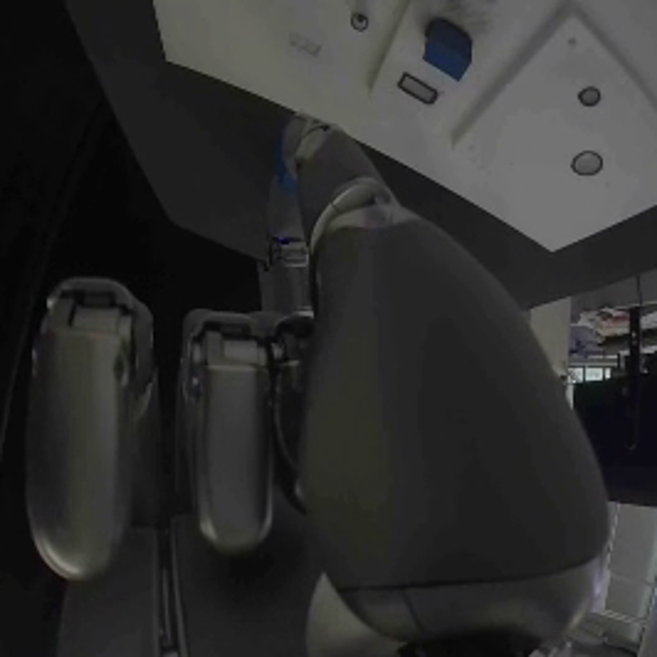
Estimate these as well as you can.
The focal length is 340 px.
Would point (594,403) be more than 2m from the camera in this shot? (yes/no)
No.
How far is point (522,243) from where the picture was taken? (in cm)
30cm.
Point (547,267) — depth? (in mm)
328mm.
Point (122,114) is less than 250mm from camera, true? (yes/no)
No.
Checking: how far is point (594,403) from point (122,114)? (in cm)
155cm.
